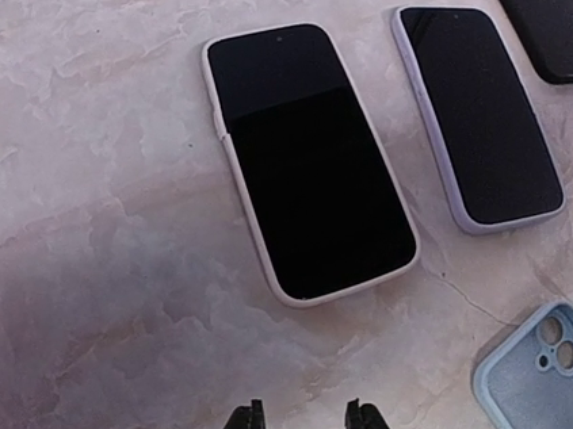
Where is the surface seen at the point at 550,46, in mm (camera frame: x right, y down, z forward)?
(186, -116, 286)

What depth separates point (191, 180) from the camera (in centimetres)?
23.5

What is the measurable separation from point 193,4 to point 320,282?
0.183 meters

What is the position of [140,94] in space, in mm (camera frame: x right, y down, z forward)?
(-80, -65, 247)

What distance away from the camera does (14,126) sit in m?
0.232

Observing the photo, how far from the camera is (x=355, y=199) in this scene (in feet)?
0.754

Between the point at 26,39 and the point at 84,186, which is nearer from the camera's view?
the point at 84,186

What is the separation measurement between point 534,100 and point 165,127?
23.1cm

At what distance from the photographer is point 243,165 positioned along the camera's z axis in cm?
22.9

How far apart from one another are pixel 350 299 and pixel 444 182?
8.2cm

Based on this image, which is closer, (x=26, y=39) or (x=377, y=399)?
(x=377, y=399)

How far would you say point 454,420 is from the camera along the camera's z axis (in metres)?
0.210

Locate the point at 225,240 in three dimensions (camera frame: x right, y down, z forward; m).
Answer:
(-0.029, 0.012, 0.227)

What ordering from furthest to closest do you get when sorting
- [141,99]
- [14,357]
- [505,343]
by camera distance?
[141,99], [505,343], [14,357]

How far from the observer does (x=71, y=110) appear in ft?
0.785

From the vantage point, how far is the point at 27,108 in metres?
0.236

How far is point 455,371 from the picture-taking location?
21.9 cm

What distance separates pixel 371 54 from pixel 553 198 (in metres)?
0.137

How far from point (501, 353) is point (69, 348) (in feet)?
0.695

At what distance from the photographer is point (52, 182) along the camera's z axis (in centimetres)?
22.5

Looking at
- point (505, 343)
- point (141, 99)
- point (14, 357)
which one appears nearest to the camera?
point (14, 357)

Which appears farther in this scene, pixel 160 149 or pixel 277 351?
pixel 160 149

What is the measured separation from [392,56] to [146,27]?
0.489ft
